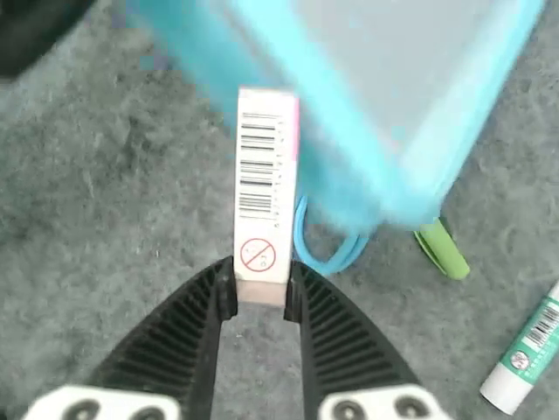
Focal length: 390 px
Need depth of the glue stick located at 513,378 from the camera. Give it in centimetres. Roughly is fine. approx. 23 cm
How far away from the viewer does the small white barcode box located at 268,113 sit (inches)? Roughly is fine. approx. 4 in
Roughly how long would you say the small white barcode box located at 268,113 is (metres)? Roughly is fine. approx. 0.06 m
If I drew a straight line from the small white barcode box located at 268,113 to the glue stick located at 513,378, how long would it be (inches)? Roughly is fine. approx. 9 in
